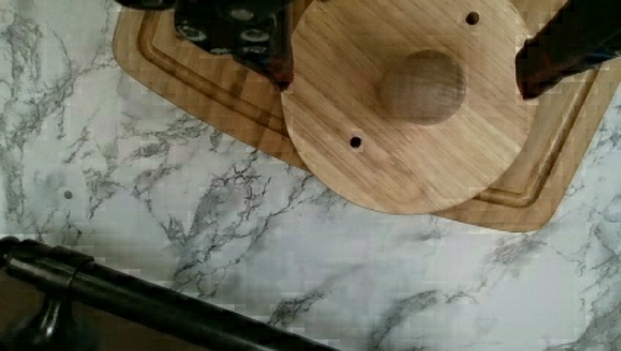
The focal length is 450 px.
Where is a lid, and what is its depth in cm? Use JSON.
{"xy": [409, 103], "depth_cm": 18.8}
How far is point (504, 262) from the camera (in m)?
0.309
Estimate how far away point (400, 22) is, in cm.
23.1
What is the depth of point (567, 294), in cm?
31.3
